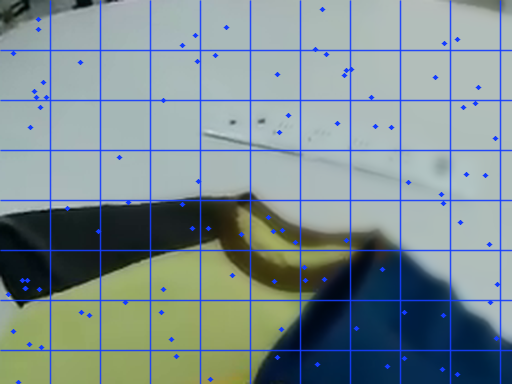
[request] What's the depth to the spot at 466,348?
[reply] 20 cm
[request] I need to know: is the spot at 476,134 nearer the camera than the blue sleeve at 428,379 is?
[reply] nope
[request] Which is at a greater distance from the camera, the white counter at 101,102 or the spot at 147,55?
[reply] the spot at 147,55
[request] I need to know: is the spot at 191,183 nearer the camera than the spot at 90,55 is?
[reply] yep
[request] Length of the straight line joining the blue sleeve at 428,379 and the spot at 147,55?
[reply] 66 cm
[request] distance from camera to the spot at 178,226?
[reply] 33 cm
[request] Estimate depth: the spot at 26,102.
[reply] 63 cm
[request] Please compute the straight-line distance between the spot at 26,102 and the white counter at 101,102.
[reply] 22 cm
